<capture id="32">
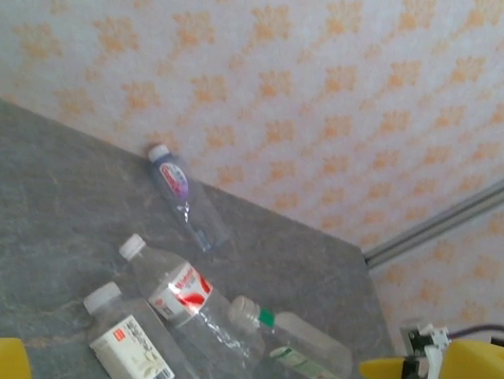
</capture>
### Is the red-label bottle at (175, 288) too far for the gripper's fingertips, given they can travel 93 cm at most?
no

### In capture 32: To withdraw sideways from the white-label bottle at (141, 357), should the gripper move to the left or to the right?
right

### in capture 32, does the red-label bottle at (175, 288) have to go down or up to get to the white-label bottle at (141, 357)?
down

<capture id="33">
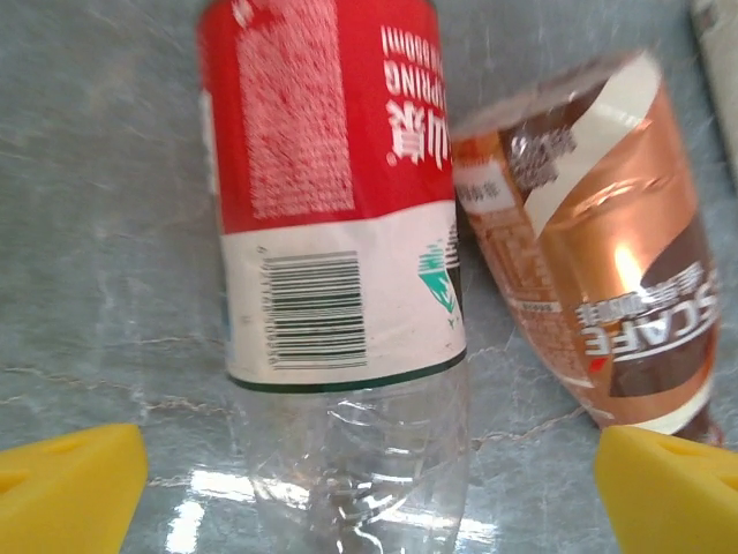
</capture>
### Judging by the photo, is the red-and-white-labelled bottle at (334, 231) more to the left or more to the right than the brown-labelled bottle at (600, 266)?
left

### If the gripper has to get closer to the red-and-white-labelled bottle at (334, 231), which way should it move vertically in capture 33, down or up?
up

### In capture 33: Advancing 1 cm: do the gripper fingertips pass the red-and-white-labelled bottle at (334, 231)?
no

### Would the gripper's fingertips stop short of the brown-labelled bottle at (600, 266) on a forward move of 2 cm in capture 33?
yes

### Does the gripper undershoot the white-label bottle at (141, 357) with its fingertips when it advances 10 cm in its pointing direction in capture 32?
yes

